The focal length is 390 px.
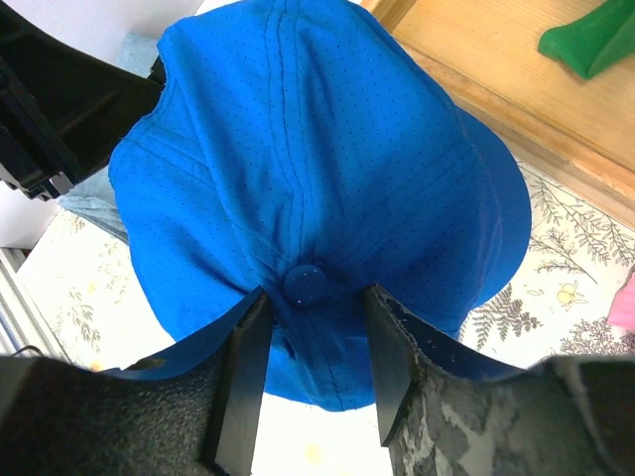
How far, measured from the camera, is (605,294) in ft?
0.970

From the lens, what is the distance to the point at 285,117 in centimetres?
14.6

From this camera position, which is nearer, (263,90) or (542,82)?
(263,90)

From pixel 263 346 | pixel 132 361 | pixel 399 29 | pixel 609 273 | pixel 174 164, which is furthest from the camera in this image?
pixel 132 361

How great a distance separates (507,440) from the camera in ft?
0.149

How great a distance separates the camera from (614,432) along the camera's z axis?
1.18 inches

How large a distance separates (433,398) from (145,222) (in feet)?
0.443

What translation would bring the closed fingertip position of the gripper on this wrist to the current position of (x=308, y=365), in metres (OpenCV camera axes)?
(-0.004, 0.026, -0.008)

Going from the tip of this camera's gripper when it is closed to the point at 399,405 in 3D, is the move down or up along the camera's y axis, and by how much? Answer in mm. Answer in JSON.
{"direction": "down", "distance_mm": 20}

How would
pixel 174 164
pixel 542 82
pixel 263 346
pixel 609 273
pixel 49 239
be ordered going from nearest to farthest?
pixel 263 346
pixel 174 164
pixel 609 273
pixel 542 82
pixel 49 239

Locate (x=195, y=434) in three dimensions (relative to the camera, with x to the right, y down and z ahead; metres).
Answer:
(-0.021, 0.032, 0.065)

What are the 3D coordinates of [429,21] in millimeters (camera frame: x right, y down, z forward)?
(104, -212, 369)

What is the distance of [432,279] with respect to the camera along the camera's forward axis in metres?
0.151

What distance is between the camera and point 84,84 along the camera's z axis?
0.189m

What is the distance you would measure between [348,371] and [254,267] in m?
0.052

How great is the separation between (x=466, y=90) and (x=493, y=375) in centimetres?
29.0

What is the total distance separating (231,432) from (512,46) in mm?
382

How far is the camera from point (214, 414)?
0.075 m

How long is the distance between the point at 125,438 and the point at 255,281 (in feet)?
0.315

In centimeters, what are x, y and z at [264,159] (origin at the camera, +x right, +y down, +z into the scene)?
(-2.2, -3.2, 14.8)

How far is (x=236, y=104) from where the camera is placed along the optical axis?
151 mm

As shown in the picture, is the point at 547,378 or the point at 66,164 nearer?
the point at 547,378

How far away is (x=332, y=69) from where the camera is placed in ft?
0.489

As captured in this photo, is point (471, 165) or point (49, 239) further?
point (49, 239)

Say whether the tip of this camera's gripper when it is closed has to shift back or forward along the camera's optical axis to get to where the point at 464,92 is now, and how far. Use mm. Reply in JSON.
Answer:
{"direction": "forward", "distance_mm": 154}

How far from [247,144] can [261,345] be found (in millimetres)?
75

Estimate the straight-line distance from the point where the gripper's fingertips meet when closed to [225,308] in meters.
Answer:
0.037
